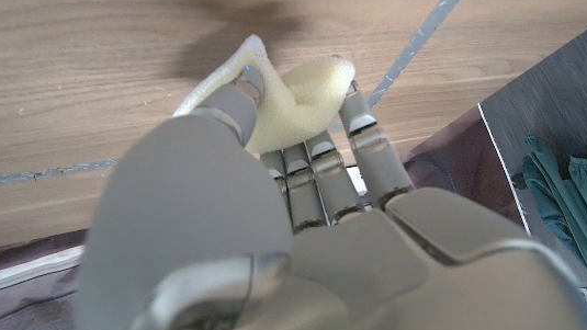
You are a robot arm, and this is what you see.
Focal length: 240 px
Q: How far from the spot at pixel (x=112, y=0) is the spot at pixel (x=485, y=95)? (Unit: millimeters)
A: Estimated: 443 mm.
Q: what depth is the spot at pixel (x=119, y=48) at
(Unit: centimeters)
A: 15.1 cm, roughly.
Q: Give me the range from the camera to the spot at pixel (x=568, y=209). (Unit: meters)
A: Its depth is about 1.085 m.
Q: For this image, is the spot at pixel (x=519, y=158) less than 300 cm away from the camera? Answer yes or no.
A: yes
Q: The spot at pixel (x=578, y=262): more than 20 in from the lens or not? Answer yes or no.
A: yes
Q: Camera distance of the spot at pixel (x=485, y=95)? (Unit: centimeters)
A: The spot at pixel (x=485, y=95) sits about 36.5 cm away.
